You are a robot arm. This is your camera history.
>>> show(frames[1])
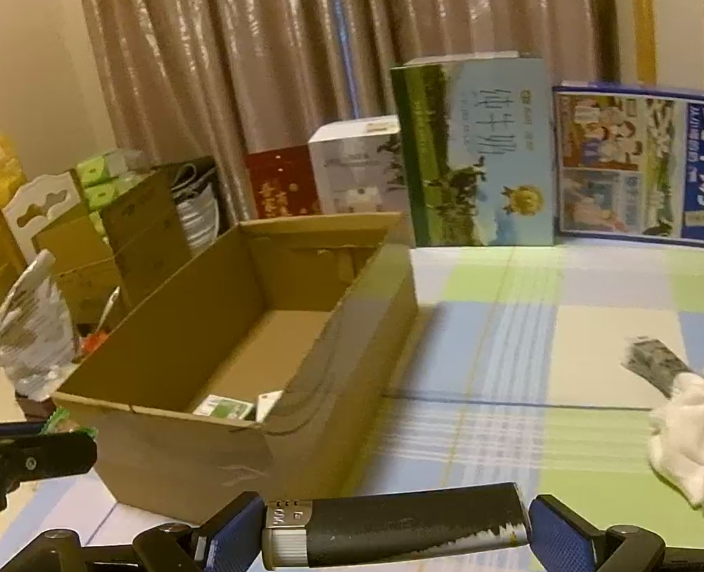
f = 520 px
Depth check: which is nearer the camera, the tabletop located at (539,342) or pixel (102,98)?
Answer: the tabletop located at (539,342)
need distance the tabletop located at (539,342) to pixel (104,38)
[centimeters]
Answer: 201 cm
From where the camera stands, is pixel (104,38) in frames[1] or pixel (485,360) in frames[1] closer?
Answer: pixel (485,360) in frames[1]
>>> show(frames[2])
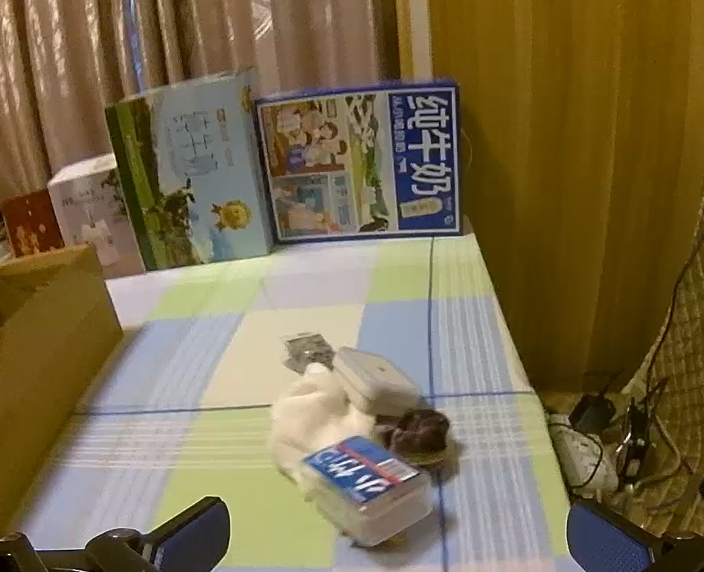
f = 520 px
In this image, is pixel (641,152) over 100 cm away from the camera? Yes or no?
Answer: no
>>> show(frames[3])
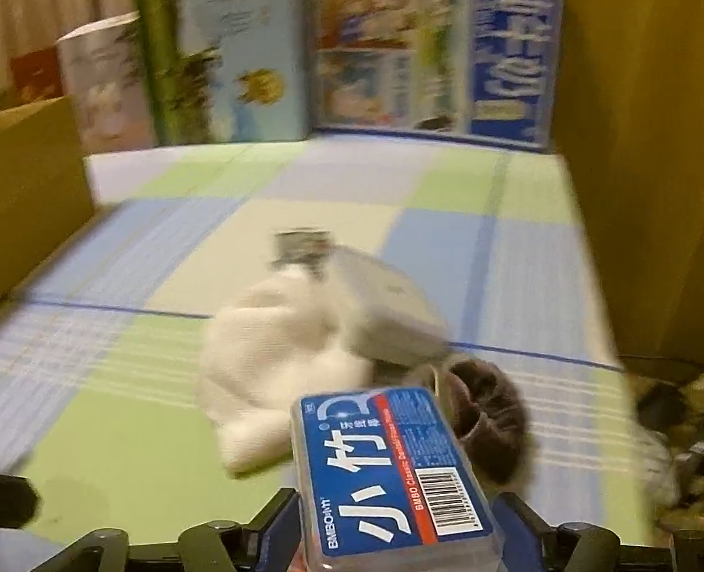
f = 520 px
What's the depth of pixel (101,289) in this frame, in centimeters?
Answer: 38 cm
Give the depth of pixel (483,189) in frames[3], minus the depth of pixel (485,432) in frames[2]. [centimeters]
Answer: 8 cm
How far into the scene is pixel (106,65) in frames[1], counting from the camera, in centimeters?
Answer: 180 cm
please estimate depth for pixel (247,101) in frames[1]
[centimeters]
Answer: 171 cm
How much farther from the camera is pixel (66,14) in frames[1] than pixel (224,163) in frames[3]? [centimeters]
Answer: 115 cm
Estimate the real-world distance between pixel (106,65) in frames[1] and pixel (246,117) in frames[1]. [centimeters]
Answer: 69 cm
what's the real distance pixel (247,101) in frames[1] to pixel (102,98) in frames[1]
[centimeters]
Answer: 70 cm
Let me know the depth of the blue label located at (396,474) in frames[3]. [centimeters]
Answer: 13 cm
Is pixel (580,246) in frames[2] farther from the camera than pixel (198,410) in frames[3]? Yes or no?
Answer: yes
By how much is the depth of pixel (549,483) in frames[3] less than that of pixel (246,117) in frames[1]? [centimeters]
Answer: 153 cm
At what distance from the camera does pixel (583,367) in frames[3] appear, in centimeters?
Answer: 28 cm
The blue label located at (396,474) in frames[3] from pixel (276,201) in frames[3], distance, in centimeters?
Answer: 38 cm
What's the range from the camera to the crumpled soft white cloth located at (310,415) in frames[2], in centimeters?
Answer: 39 cm
